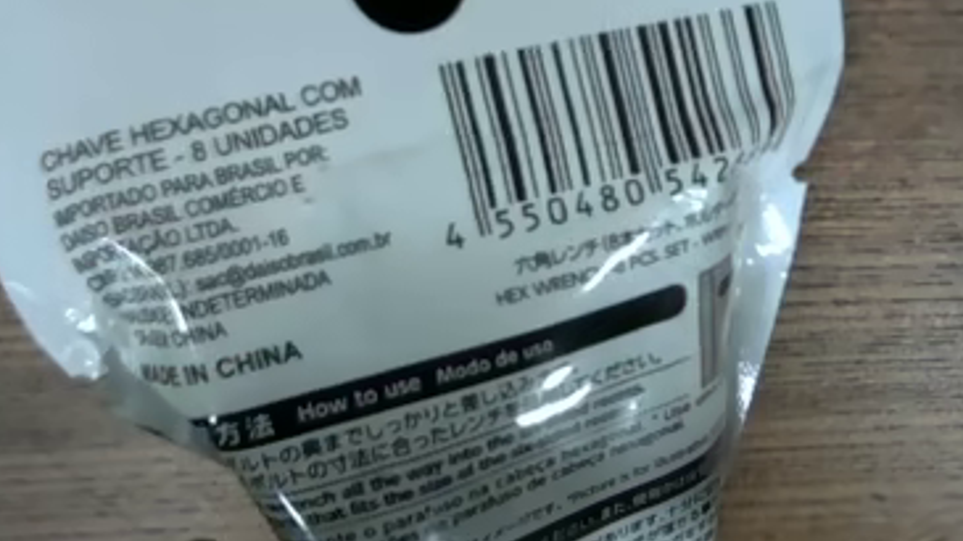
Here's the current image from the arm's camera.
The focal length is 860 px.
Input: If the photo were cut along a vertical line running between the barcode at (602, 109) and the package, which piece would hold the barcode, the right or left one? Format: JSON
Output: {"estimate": "right"}
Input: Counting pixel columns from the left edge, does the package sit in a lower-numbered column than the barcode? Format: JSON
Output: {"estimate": "yes"}
